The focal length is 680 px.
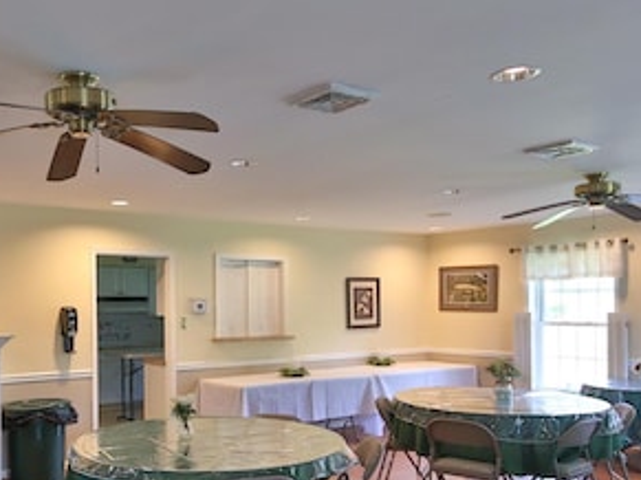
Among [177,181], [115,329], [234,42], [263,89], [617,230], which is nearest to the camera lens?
[234,42]

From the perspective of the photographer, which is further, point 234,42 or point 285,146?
point 285,146

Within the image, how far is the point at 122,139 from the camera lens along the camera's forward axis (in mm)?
2641

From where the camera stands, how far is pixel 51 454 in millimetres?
5138

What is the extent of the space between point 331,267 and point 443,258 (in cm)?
169

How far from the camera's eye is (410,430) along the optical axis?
4.90m

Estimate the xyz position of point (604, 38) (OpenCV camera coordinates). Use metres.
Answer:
(0.94, -0.67, 2.63)

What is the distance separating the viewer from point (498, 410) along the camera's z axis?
15.3ft

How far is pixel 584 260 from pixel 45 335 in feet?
18.0

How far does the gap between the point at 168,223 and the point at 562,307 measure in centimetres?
438

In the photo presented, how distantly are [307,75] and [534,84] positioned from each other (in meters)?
0.96

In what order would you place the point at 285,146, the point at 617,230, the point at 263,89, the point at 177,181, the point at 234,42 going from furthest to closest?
1. the point at 617,230
2. the point at 177,181
3. the point at 285,146
4. the point at 263,89
5. the point at 234,42

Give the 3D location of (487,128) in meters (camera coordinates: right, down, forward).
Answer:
(0.83, -0.55, 3.81)

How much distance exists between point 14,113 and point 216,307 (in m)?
4.22

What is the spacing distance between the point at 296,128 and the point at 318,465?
1.68 meters

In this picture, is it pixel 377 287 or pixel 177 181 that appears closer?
pixel 177 181

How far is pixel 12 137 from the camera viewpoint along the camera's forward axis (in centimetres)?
347

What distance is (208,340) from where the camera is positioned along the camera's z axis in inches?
275

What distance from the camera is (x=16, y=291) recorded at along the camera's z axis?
5.50 meters

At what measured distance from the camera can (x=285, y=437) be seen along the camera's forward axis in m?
3.63

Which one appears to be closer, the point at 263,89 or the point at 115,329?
the point at 263,89

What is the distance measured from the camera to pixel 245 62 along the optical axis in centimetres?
263

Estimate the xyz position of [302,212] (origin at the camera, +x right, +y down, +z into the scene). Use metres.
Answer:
(-0.20, -0.25, 6.76)
